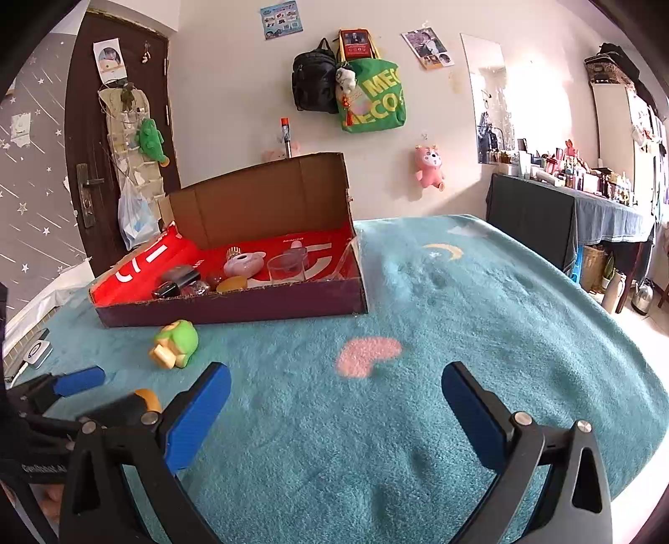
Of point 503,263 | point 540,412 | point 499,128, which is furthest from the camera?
point 499,128

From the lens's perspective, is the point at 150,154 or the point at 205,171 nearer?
the point at 150,154

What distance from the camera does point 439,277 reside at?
26.3 cm

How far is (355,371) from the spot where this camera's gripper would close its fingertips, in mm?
45

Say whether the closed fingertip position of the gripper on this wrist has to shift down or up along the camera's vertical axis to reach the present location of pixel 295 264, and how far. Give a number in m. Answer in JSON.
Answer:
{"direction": "up", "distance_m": 0.069}

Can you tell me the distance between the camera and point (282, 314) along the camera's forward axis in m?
0.227

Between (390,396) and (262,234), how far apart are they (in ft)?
1.266

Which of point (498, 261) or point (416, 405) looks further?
point (498, 261)

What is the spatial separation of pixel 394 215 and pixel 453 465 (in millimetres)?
1364

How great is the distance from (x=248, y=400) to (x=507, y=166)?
1594 millimetres

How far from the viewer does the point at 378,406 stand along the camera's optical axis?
0.140m

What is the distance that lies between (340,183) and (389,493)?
16.30 inches

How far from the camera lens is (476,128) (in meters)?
1.070

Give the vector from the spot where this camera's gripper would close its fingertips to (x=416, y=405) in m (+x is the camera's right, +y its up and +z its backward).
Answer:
(0.047, -0.031, -0.006)

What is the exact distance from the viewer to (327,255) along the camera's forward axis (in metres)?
0.350

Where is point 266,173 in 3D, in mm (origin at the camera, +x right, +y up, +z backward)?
(-116, 200, -395)

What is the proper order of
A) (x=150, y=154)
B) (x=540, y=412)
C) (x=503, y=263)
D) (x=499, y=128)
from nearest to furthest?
(x=540, y=412) → (x=503, y=263) → (x=150, y=154) → (x=499, y=128)

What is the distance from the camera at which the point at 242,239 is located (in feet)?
1.495

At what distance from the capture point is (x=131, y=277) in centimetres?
31.3

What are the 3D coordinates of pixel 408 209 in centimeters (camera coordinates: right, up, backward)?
(40.1, 44.5, -131.9)

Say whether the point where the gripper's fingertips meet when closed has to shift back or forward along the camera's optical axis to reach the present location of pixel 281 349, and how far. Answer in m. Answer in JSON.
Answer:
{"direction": "forward", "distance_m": 0.069}

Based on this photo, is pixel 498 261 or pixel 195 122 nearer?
pixel 498 261

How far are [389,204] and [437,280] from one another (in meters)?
1.160

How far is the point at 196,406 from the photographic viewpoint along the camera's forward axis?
0.075 metres

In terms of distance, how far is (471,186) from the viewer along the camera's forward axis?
48.76 inches

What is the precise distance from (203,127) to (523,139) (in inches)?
74.33

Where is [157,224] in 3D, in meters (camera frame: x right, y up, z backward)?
(-0.773, 0.286, -0.895)
